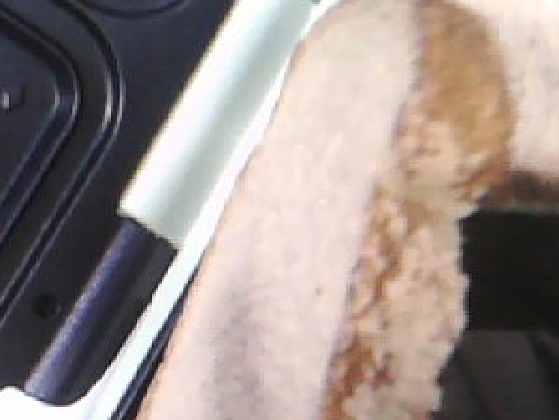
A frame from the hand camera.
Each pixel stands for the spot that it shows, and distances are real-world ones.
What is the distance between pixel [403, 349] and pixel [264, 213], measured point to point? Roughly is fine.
5 cm
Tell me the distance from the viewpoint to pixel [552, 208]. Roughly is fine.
17 cm
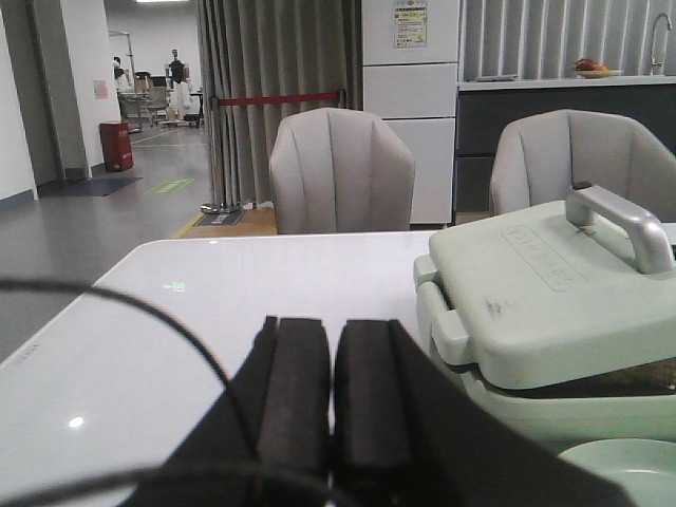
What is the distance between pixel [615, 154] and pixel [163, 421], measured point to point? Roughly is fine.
128 cm
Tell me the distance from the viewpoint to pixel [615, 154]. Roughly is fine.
133 cm
